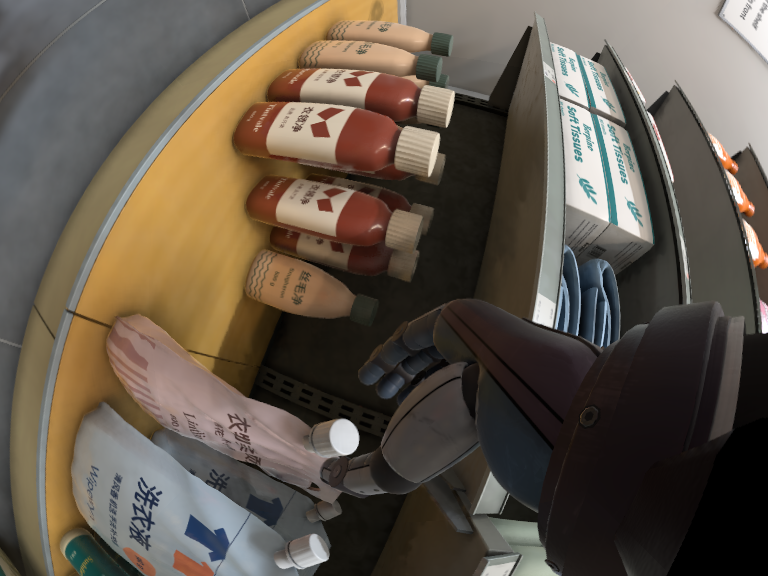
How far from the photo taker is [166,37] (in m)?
0.21

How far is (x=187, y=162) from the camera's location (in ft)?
0.79

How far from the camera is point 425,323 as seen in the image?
0.13 meters

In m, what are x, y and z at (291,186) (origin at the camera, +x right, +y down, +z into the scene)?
(-0.119, -0.131, 0.358)

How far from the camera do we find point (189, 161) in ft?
0.80

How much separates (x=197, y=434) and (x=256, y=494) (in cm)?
11.2

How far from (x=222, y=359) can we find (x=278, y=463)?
264mm

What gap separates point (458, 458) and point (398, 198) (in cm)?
43.6

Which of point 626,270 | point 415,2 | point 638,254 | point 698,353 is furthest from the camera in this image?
point 415,2

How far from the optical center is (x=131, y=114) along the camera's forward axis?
0.750 feet

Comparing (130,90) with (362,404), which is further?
(362,404)

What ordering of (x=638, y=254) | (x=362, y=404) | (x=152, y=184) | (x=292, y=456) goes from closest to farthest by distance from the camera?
1. (x=292, y=456)
2. (x=152, y=184)
3. (x=638, y=254)
4. (x=362, y=404)

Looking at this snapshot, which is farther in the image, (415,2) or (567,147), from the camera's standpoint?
(415,2)

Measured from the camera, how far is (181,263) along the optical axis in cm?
28.1

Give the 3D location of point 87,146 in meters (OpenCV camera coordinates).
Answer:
(-0.333, -0.159, 0.189)

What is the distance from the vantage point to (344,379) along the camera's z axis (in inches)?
21.15

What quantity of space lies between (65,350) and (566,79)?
0.74m

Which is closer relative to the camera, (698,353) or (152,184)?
(698,353)

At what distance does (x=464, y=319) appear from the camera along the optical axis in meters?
0.10

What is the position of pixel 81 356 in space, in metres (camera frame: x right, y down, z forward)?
(-0.273, 0.062, 0.166)

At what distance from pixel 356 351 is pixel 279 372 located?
160 mm

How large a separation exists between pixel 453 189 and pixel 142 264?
0.63m

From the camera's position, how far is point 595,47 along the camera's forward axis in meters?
0.51
